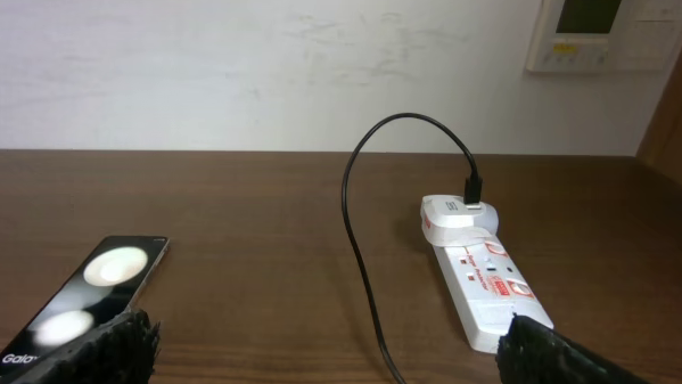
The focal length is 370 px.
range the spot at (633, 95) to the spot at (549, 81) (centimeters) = 14.4
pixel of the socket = (482, 269)
